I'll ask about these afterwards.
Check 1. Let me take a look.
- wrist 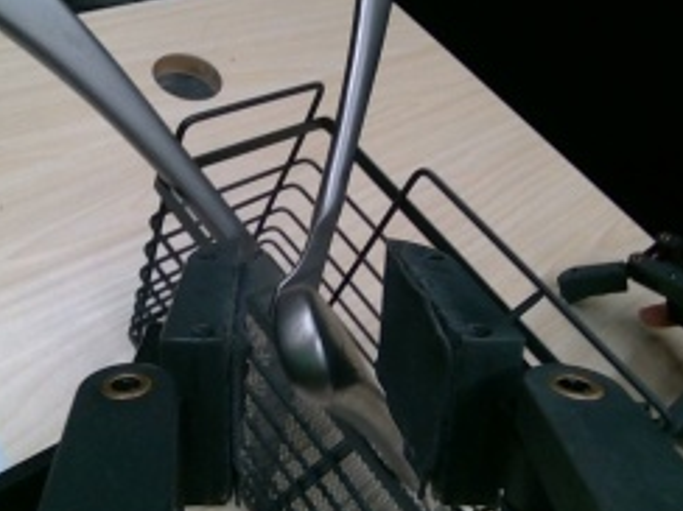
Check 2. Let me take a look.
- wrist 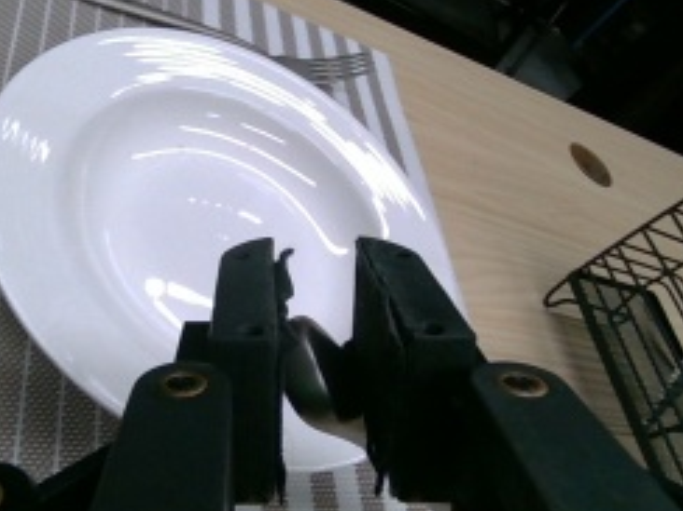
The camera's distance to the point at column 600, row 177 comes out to 56.2 cm.
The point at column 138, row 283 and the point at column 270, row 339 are 17.5 cm apart.
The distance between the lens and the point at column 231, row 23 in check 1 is 47.0 cm.
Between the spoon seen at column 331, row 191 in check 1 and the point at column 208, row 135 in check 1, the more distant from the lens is the point at column 208, row 135 in check 1.
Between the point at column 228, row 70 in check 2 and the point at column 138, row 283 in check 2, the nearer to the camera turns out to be the point at column 138, row 283 in check 2.
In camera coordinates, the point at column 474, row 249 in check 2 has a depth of 38.9 cm.
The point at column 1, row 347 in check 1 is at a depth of 26.6 cm.
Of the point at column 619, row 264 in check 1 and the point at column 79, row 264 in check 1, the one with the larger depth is the point at column 619, row 264 in check 1.
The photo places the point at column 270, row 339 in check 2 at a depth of 7.7 cm.
